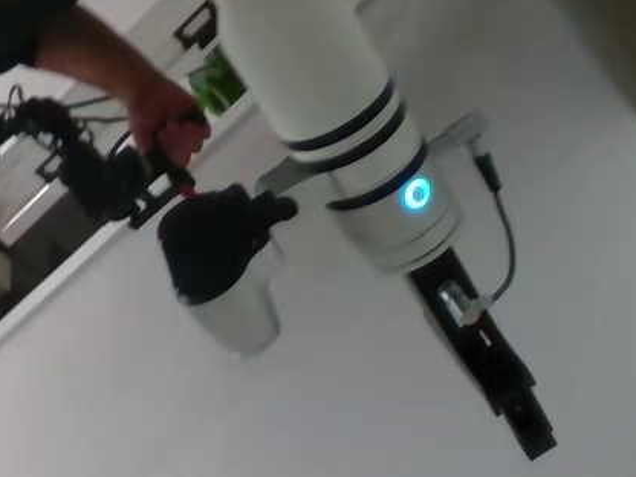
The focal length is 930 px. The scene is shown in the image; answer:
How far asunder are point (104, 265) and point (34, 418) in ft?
0.742

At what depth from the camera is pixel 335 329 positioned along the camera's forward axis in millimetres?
880

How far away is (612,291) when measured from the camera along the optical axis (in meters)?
0.699

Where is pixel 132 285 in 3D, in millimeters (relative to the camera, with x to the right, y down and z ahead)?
(-233, 59, 1180)

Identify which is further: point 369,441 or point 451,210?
point 369,441

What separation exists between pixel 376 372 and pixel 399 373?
0.086ft

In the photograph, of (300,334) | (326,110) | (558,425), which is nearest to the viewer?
(326,110)

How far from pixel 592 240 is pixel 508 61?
0.900 ft

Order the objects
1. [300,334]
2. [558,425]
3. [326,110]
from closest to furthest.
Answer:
1. [326,110]
2. [558,425]
3. [300,334]

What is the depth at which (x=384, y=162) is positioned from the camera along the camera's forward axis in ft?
1.569

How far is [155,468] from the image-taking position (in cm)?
92.7

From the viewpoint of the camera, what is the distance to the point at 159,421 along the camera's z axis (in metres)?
0.969

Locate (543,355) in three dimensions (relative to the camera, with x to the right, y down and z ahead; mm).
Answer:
(173, 90, 706)

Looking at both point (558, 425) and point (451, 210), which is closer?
point (451, 210)

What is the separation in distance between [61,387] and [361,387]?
480mm

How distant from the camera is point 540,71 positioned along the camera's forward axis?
0.907 metres

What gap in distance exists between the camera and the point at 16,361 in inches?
49.44

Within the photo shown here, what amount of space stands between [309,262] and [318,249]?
0.016 meters

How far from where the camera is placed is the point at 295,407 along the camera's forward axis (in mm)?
849

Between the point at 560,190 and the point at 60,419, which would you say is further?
the point at 60,419

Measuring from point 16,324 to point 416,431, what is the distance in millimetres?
757

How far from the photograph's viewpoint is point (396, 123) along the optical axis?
1.565ft

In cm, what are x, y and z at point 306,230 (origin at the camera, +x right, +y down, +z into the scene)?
(-1.2, -0.9, 100.3)
